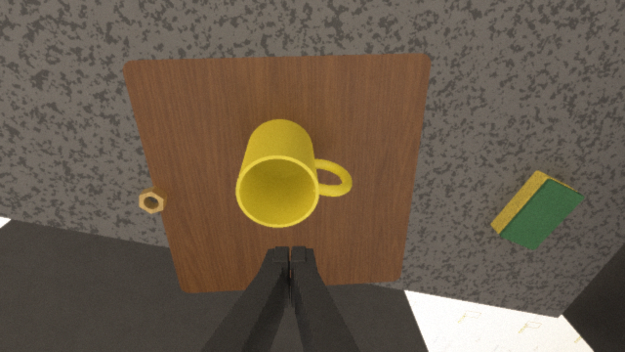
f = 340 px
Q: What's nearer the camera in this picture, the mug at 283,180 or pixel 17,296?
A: The mug at 283,180
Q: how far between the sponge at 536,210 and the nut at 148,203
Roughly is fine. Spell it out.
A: Forty-five centimetres
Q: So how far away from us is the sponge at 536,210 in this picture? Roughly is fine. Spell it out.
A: Forty centimetres
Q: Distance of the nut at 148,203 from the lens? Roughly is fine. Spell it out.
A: Thirty-eight centimetres
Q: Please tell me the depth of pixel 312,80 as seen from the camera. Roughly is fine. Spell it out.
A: Thirty-four centimetres
